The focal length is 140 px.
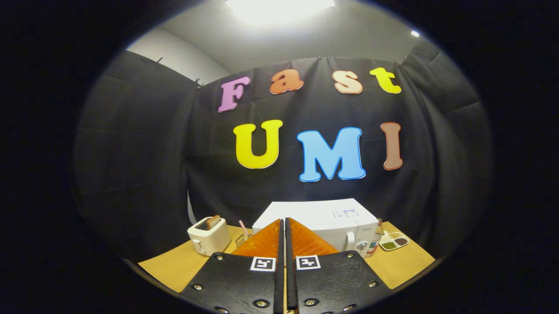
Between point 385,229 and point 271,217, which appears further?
point 385,229

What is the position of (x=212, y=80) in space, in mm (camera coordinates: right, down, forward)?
(-1052, -1410, 1590)

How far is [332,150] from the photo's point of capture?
682 millimetres

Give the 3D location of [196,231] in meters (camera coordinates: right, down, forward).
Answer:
(-0.358, 0.326, 0.443)

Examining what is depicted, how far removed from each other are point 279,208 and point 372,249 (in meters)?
0.425

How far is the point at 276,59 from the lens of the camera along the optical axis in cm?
169.9

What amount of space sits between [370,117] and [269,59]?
6.765 feet

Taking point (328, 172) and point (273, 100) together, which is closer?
point (328, 172)

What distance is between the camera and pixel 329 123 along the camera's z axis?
693 mm

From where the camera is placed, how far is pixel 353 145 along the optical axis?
0.656 m

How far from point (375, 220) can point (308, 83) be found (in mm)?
877

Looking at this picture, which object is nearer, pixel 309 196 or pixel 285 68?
pixel 309 196

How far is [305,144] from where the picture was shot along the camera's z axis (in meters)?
0.718

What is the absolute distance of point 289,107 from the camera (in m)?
0.755

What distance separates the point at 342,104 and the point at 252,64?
2077 mm

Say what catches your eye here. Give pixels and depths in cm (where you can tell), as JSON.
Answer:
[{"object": "pale upright handle", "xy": [350, 240], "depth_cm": 32.6}, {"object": "cream toaster", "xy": [208, 235], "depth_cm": 44.1}, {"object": "small wire holder", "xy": [243, 238]}, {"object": "bottle", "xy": [375, 238], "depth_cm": 34.2}, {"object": "worktop", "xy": [174, 266]}, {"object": "small divided dish", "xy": [394, 240]}]

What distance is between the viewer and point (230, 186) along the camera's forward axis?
0.817m

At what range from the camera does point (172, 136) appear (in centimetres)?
76.7
